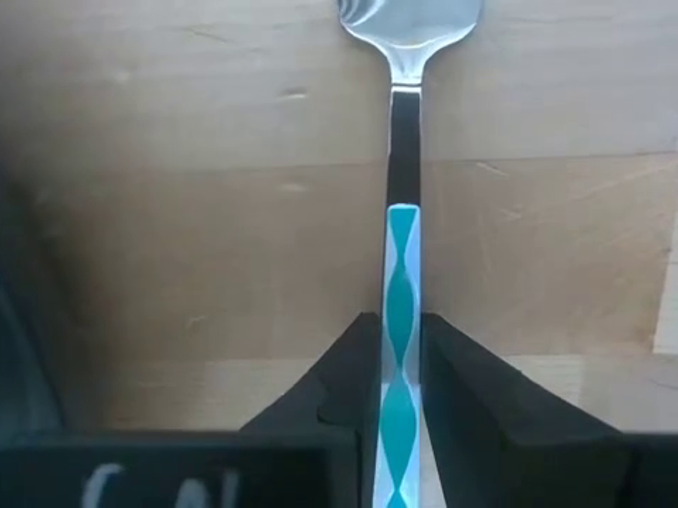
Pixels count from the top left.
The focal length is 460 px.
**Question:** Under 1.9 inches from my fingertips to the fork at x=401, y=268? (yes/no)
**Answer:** yes

